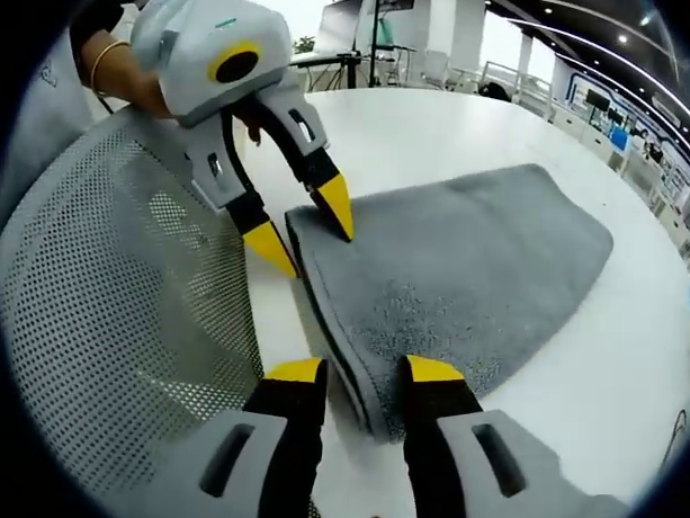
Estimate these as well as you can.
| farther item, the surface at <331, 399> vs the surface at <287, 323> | The surface at <287, 323> |
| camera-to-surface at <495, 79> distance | 181.9 cm |
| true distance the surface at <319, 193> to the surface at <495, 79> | 323.5 cm |
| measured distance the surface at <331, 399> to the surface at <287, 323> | 5.7 cm |
